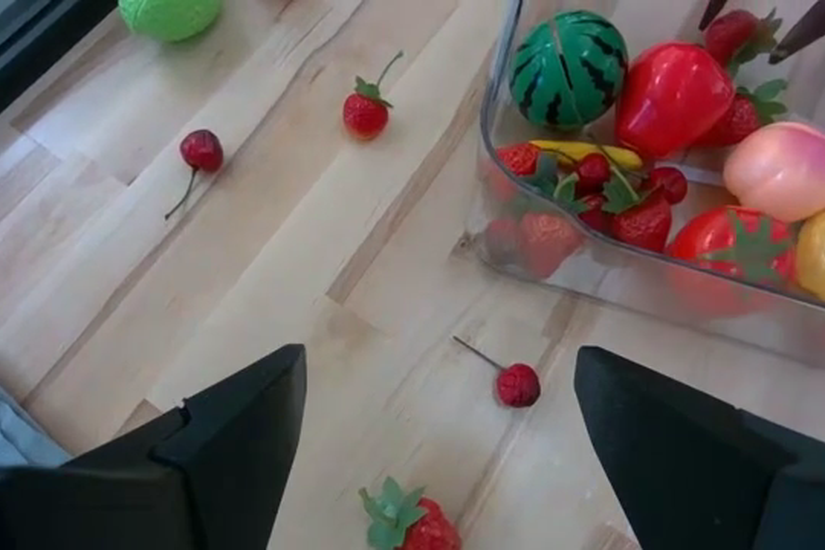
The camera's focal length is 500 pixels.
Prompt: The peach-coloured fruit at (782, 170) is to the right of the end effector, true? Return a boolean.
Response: True

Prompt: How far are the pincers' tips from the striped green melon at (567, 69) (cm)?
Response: approx 20.6 cm

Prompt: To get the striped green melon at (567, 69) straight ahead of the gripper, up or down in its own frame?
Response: Shift up.

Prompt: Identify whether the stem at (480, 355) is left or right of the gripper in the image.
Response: Hmm, right.

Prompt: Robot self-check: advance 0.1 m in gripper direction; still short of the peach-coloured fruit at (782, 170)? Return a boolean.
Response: True

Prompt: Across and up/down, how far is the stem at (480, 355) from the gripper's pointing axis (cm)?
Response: Shift 3.3 cm right and 7.1 cm down.

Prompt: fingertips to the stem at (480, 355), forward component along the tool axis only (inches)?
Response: 5.4 in forward.

